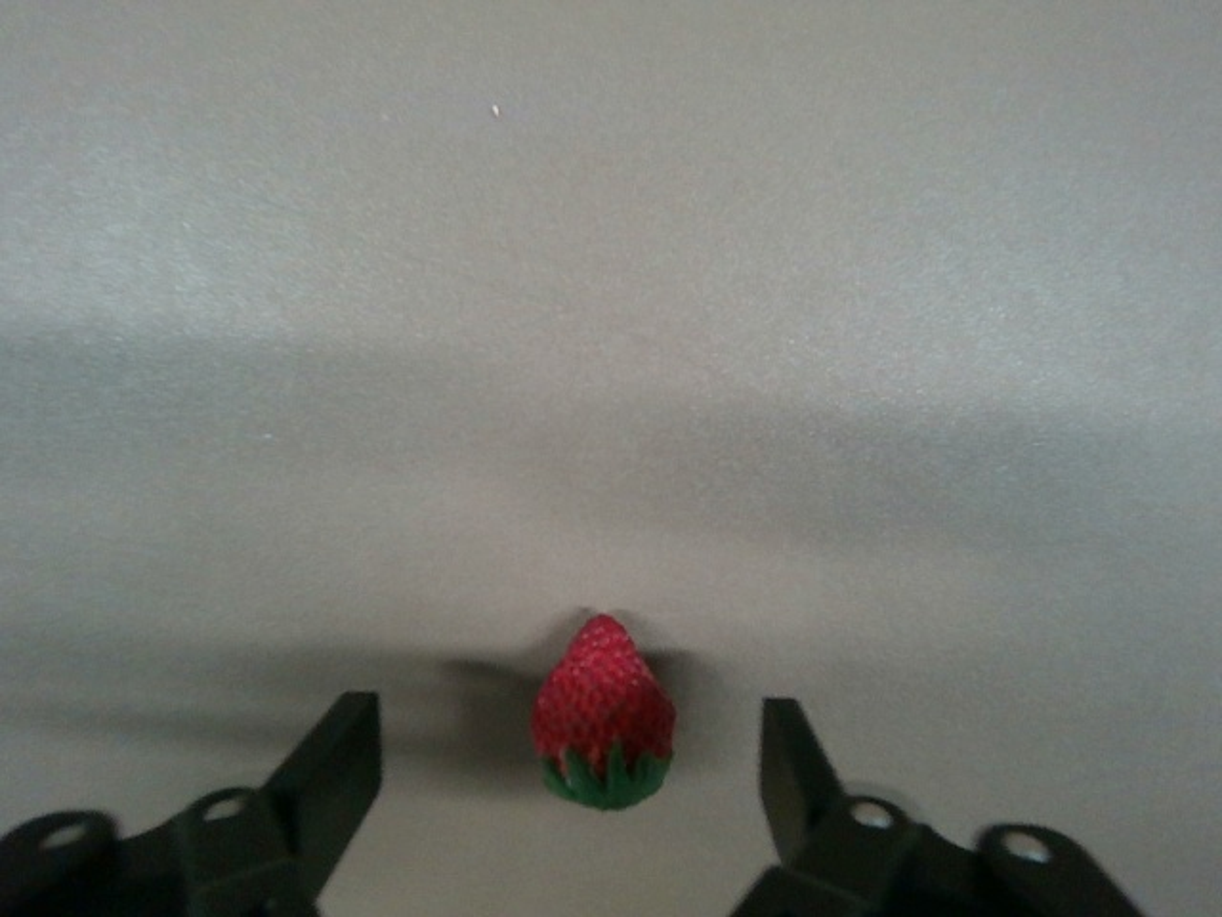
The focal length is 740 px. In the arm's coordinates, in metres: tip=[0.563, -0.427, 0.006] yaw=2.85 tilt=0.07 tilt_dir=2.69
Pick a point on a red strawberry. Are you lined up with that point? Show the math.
Red strawberry: pixel (604, 715)
Spot straight below the gripper: (570, 746)
Error right in the picture ≈ 0.007 m
Error up in the picture ≈ 0.014 m
Picture right, in the arm's axes = (cos(yaw), sin(yaw)) = (cos(2.85), sin(2.85)) = (-0.958, 0.287)
Picture up, in the arm's axes = (-sin(yaw), cos(yaw)) = (-0.287, -0.958)
Move = error right × picture right + error up × picture up = 0.007 × (-0.958, 0.287) + 0.014 × (-0.287, -0.958) = (-0.011, -0.011) m
New position = tip + move = (0.563, -0.427) + (-0.011, -0.011) = (0.552, -0.438) m
Distance to move = √((-0.011)² + (-0.011)²) = 0.016 m
Lined up (within 0.02 m)? 0.016 < 0.02, so yes
